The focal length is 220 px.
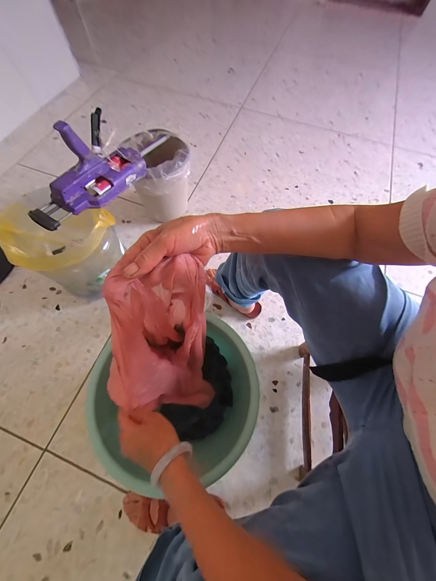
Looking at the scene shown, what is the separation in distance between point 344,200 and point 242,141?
0.65 metres

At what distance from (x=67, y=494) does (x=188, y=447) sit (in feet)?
1.86

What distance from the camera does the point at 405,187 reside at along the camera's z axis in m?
1.06

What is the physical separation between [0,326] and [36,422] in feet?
1.17

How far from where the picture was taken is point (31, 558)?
54.8 centimetres

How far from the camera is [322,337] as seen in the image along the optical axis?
0.38 meters

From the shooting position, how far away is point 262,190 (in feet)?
3.45

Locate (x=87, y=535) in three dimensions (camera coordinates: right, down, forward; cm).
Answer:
(-32.9, 61.8, 56.7)

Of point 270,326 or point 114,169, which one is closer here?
point 114,169

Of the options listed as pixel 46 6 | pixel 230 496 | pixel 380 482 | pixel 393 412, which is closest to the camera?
pixel 380 482

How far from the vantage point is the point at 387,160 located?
113.3cm

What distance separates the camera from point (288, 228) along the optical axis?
291 millimetres

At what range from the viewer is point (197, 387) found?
18.57 inches

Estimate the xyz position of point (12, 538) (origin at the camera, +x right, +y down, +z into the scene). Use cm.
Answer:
(-51.4, 61.8, 55.9)

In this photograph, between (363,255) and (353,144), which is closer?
(363,255)

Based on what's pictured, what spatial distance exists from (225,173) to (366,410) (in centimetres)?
110.6

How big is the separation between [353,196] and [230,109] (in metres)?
0.99

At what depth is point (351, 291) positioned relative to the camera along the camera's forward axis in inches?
13.60

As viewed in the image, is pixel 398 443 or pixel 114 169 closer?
pixel 398 443

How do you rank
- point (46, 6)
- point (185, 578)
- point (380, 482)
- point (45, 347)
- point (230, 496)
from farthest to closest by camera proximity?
point (46, 6) → point (45, 347) → point (230, 496) → point (380, 482) → point (185, 578)

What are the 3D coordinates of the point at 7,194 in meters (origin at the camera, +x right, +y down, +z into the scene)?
(-1.008, -0.464, 1.043)

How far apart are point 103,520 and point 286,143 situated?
1.68 meters

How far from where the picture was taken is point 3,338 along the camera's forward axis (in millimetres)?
746
